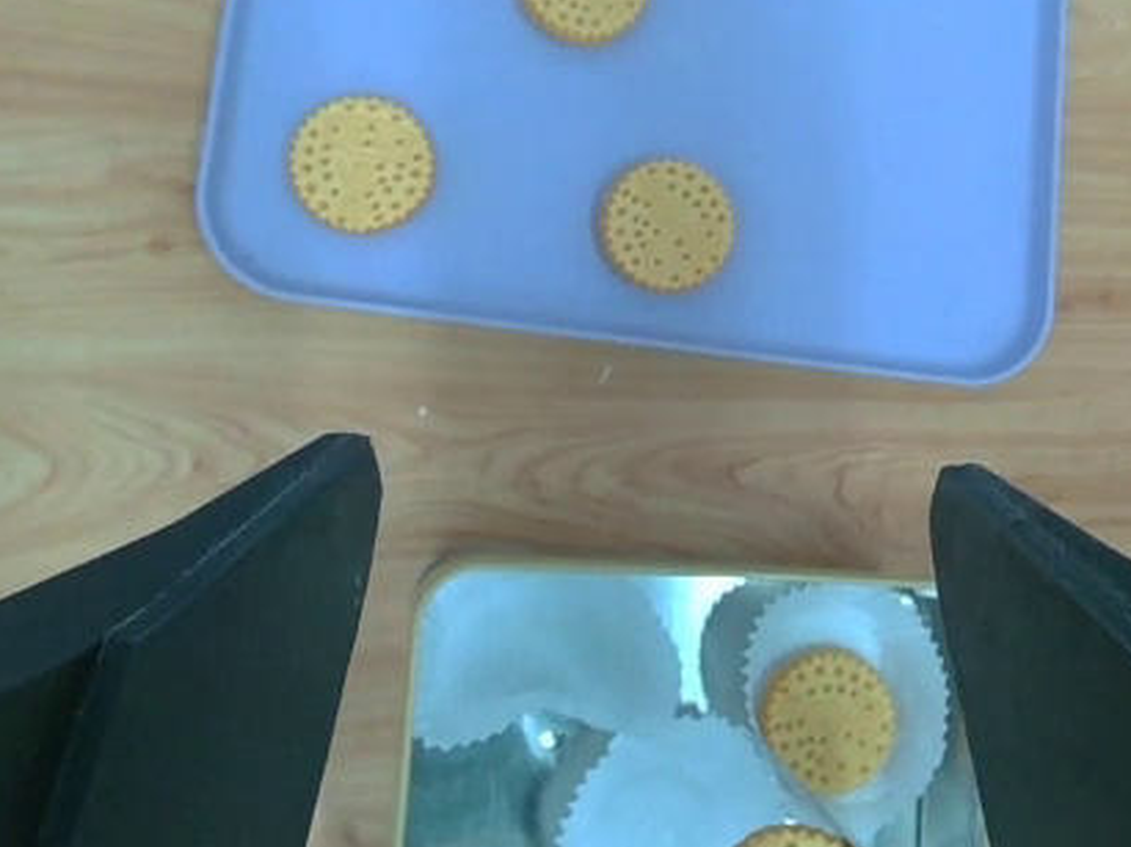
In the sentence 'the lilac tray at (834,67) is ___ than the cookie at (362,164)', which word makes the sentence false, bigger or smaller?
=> Smaller.
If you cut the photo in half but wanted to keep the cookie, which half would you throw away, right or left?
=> Right.
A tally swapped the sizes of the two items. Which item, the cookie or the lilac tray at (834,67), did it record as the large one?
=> The cookie.
